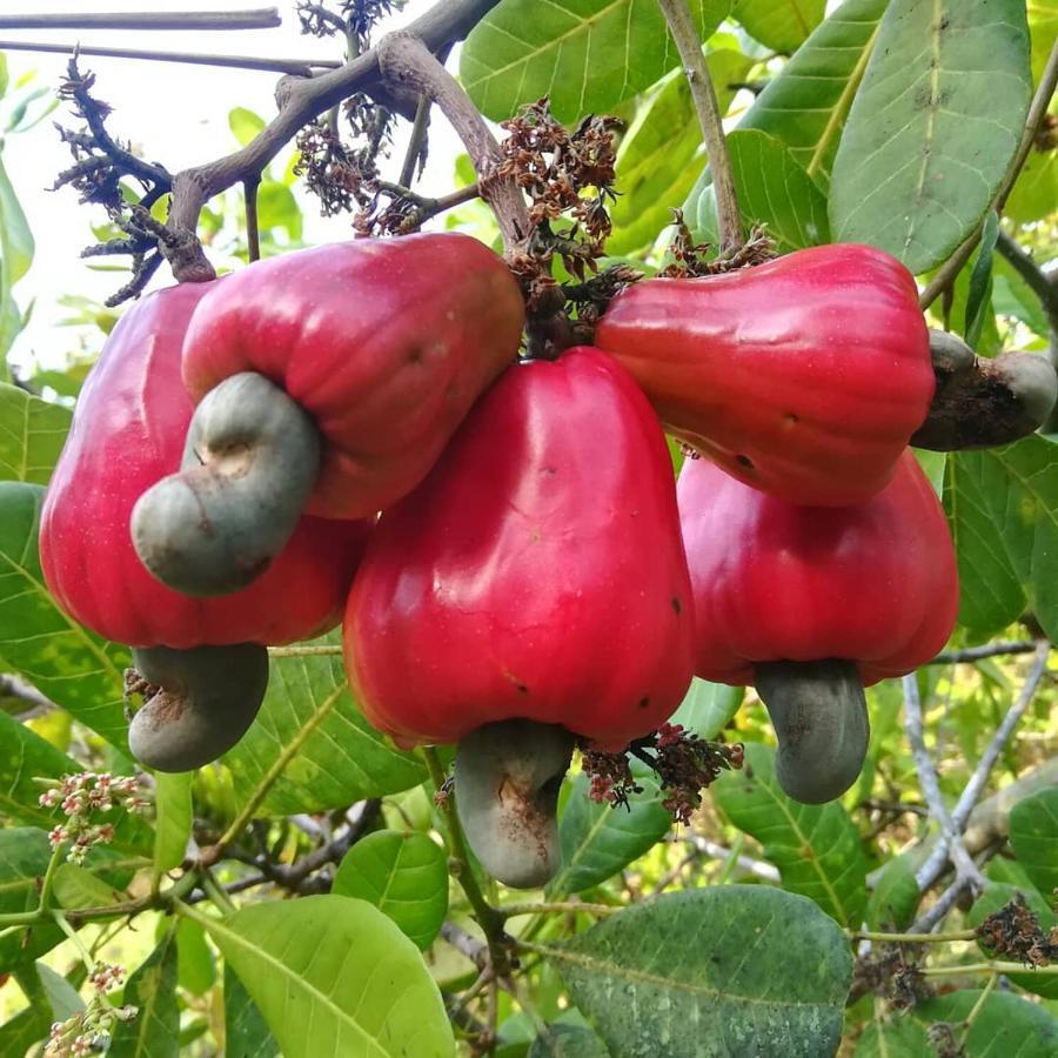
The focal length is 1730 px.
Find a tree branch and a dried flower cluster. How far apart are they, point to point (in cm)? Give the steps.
Tree branch: pixel (466, 125), depth ≈ 35.5 cm
Dried flower cluster: pixel (108, 179), depth ≈ 36.1 cm
Offset across the image ≈ 7.6 cm
Depth offset = 36.1 − 35.5 = 0.6 cm
Distance = √(offset across the image² + depth offset²) = √(7.6² + 0.6²) = 7.6 cm
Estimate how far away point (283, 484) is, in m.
0.299
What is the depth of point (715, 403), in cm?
34.1
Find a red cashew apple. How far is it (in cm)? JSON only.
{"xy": [528, 597], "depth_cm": 31.4}
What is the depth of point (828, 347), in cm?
33.2
